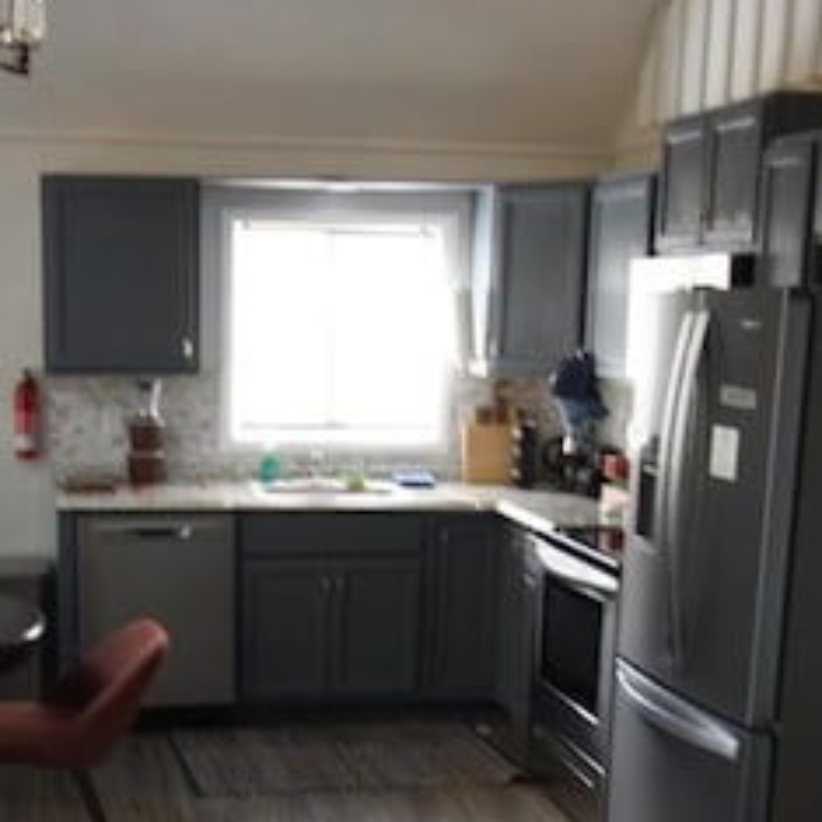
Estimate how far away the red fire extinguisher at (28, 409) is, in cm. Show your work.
Opposite edges: (26, 367), (26, 462)
Actual span ≈ 38.2 cm
Apparent span = 462 - 367 = 95 px
Focal length ≈ 1480 px
Distance = focal length × actual span / apparent span = 1480 × 38.2 / 95 = 595.1 cm
